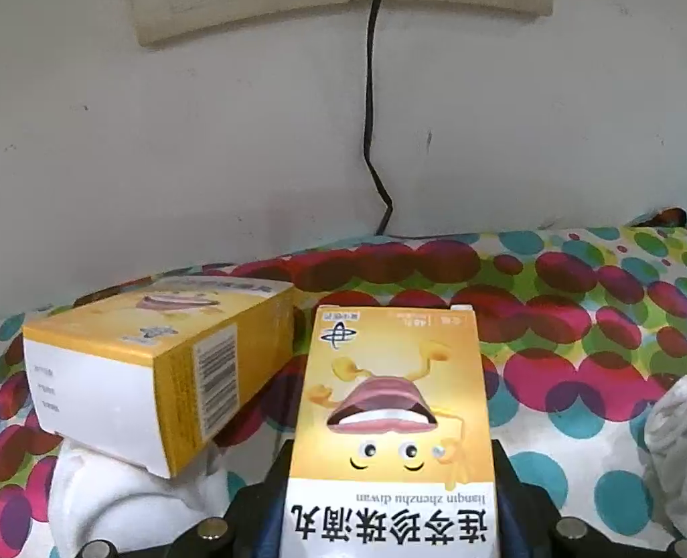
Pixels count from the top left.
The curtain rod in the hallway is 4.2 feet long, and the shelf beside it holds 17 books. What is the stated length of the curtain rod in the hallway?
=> 4.2 feet
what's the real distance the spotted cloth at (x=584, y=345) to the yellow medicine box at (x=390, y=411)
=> 10.1 centimetres
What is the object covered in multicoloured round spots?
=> A spotted cloth
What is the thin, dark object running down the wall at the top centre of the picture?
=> A black cable
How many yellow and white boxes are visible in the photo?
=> There are two yellow and white boxes.
